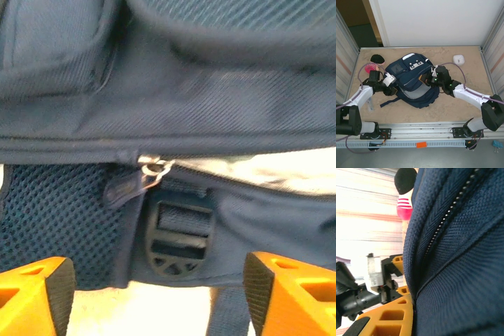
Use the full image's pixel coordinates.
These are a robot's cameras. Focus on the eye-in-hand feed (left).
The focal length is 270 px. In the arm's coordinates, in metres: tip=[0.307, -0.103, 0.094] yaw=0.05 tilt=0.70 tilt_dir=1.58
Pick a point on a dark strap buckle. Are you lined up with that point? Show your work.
Dark strap buckle: pixel (178, 234)
Going straight down, the gripper lands at: (153, 256)
Offset right in the image ≈ 0.013 m
Offset up in the image ≈ 0.010 m
Image right, in the arm's axes = (cos(yaw), sin(yaw)) = (cos(0.05), sin(0.05)) = (0.999, 0.050)
Image up, in the arm's axes = (-sin(yaw), cos(yaw)) = (-0.050, 0.999)
Move = offset right × image right + offset up × image up = 0.013 × (0.999, 0.050) + 0.010 × (-0.050, 0.999) = (0.012, 0.011) m
New position = tip + move = (0.307, -0.103) + (0.012, 0.011) = (0.319, -0.092) m
Length of the move = √(0.012² + 0.011²) = 0.016 m
Lined up (within 0.02 m)? 0.016 < 0.02, so yes
